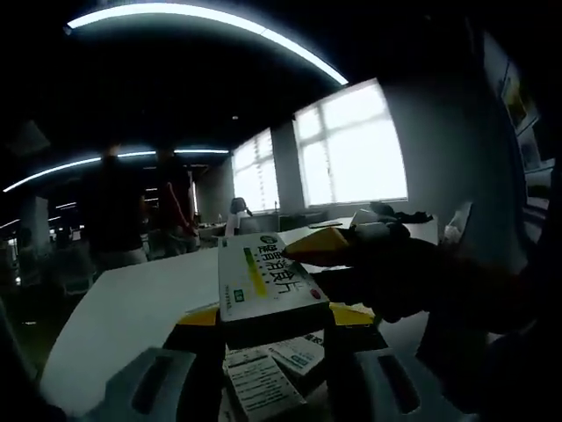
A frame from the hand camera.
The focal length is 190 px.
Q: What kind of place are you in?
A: An indoor office-like room
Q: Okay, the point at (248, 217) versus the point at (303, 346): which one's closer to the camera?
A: point at (303, 346)
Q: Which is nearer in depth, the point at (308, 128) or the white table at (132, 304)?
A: white table at (132, 304)
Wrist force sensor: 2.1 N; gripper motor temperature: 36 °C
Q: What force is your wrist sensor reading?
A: 2.1 N
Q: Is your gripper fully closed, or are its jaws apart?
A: Its jaws are apart
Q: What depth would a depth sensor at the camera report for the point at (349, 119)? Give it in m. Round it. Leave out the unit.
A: 2.4
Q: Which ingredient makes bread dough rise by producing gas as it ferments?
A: Yeast
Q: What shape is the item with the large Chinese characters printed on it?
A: It is a flat rectangular box.
